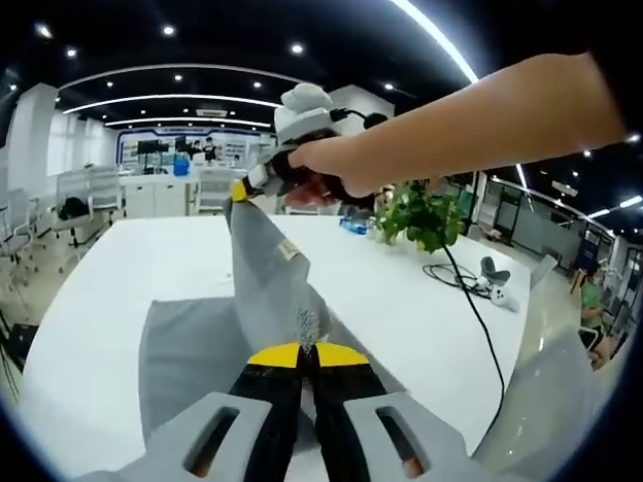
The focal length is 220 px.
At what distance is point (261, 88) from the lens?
3.846 meters

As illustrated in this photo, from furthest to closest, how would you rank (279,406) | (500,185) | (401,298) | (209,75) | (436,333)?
(500,185), (209,75), (401,298), (436,333), (279,406)

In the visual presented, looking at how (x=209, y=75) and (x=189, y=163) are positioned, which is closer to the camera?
(x=189, y=163)

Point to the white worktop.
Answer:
(117, 302)

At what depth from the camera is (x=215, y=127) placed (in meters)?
4.926

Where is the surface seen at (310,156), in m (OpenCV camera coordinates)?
(-0.011, -0.089, 0.218)

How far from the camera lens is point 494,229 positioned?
494.4cm

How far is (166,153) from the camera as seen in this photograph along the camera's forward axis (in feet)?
13.481

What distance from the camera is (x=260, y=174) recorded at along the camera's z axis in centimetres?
25.9

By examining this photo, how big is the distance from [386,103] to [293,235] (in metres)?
3.869

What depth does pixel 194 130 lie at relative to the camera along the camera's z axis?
465.8cm

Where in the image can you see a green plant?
[421,214]

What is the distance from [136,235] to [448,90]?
4.429 metres

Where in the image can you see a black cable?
[483, 326]

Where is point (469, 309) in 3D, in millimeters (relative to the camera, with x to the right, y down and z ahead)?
(445, 203, 523)

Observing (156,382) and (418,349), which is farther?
(418,349)

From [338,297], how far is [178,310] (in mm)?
363

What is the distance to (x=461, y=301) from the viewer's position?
56.7 cm

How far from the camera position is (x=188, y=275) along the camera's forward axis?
46.8 cm

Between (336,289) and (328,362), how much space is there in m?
0.462
